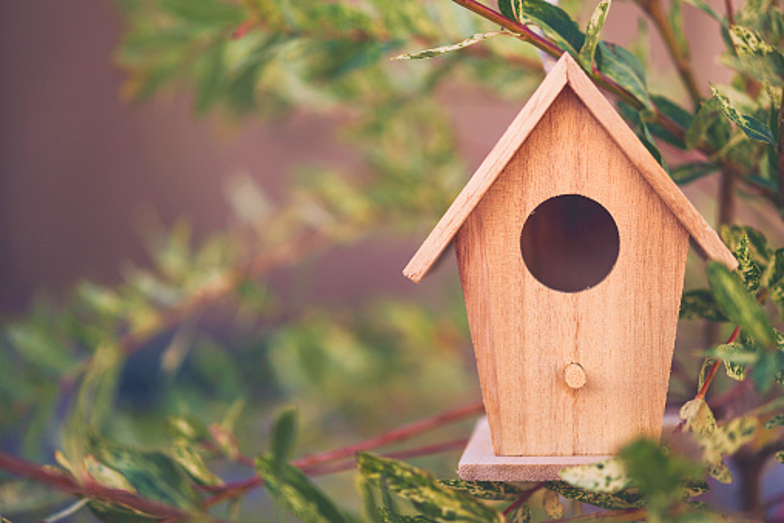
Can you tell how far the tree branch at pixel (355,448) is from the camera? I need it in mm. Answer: 279mm
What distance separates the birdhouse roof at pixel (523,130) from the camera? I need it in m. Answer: 0.238m
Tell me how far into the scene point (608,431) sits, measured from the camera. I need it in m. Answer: 0.255m
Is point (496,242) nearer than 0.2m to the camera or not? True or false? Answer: false
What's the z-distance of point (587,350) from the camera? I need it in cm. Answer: 25.3cm
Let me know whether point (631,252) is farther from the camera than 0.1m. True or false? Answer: true
